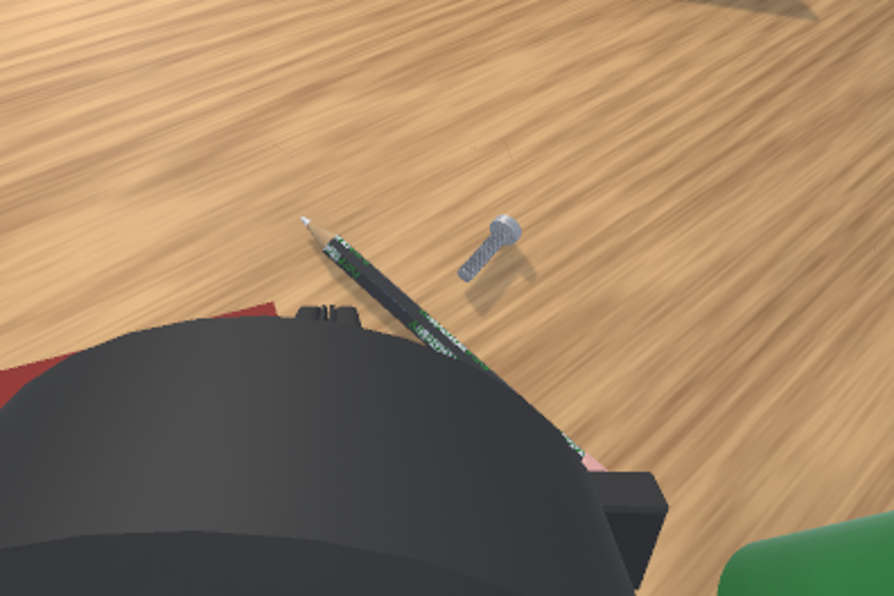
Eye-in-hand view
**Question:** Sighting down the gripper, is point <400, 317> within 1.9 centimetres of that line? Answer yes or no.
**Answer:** no

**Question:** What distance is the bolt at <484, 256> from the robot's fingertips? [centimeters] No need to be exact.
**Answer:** 10

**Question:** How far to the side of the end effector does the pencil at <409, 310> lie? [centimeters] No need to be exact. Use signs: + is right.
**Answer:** 2

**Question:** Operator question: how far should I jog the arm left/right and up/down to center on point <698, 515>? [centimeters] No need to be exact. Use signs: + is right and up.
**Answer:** (11, -9)

